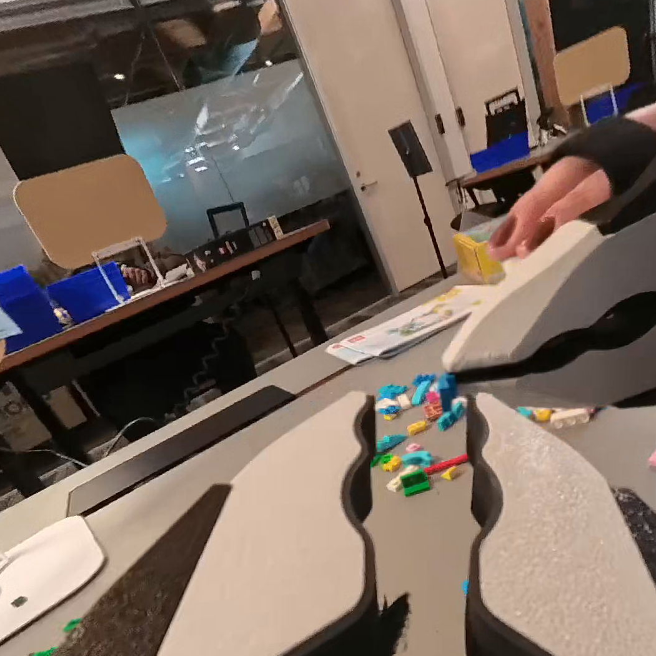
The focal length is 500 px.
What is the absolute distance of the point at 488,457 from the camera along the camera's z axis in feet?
0.309

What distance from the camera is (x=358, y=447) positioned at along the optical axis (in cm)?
10.2

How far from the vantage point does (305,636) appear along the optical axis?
0.062 m

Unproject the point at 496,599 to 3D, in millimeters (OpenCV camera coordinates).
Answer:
(24, 39, 63)

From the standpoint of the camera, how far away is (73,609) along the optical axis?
0.344m

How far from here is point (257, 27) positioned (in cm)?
422.3

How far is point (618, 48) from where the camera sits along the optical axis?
2506 mm

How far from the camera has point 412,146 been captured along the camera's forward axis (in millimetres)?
3345

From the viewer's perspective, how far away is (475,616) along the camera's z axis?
62 mm

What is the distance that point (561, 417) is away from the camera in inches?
11.50
